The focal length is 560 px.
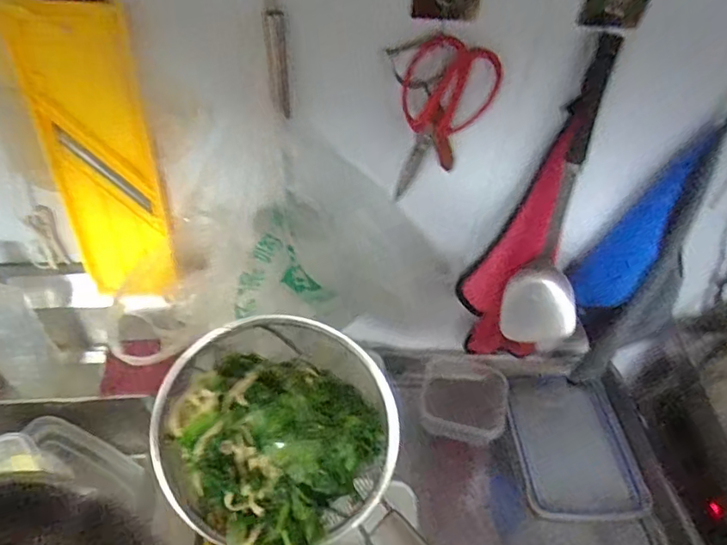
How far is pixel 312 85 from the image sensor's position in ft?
1.810

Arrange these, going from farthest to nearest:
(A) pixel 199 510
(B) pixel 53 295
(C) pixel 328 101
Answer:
(B) pixel 53 295, (C) pixel 328 101, (A) pixel 199 510

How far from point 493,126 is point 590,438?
57.4cm

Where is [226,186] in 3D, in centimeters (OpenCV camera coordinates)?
(-15.3, -9.6, 62.2)

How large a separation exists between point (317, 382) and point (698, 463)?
0.739 m

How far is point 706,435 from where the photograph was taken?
2.813 ft

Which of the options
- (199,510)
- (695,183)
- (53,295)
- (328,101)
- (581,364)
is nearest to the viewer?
(199,510)

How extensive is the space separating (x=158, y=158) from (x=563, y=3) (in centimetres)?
43.9

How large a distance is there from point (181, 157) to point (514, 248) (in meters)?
0.414

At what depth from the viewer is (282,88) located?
1.794ft

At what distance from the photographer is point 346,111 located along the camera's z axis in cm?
56.9

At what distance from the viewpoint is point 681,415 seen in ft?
2.978

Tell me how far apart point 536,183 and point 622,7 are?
0.200m

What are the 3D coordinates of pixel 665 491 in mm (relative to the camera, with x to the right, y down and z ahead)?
(446, 324, 820)

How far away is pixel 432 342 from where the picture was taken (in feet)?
2.955

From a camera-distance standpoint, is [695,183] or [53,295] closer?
[695,183]

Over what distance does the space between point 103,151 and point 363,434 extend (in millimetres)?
391

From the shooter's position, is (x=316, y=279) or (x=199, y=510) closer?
(x=199, y=510)

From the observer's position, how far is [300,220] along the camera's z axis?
2.056 ft

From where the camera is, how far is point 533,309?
0.702m

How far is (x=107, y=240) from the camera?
650 mm

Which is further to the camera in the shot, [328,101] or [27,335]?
[27,335]

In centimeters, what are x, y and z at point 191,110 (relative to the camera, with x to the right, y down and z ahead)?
(-17.9, -16.9, 57.8)
